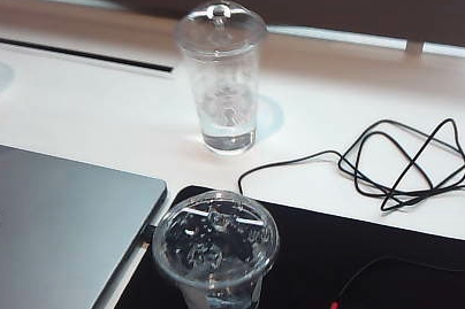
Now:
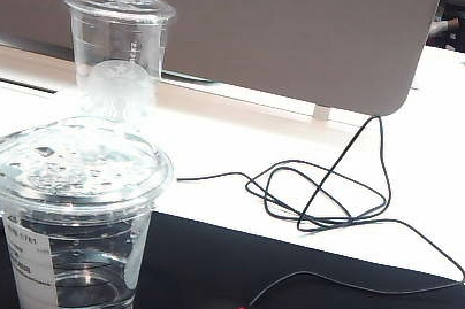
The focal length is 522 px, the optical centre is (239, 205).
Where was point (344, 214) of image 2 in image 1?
[427, 185]
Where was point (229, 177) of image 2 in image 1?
[323, 156]
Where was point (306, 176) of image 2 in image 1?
[395, 141]
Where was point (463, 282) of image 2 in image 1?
out of view
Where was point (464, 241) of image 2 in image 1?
out of view
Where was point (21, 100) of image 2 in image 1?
[146, 86]
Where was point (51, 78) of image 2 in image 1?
[164, 51]
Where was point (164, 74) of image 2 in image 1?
hidden
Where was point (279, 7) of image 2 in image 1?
out of view
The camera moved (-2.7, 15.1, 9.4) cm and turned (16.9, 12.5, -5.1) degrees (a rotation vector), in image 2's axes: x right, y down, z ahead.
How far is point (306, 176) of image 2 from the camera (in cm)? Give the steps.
Same point in image 1: (395, 141)
Lens distortion: small
With the camera's turn undone = (395, 141) rotated by (-16.9, -12.5, 5.1) degrees = (275, 305)
Parallax in y = 305 - 176 = 129 px
Pixels from centre = 305 - 205 = 100 px
Depth = (focal length · move down - pixels from centre · move ahead) / parallax = (522 · 15.1 - 100 · 9.4) / 129 = (7882.2 - 940) / 129 = 6942.2 / 129 = 53.8 cm
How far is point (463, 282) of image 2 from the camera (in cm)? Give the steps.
Same point in image 1: out of view, so can't triangulate
Depth ≈ 41.5 cm
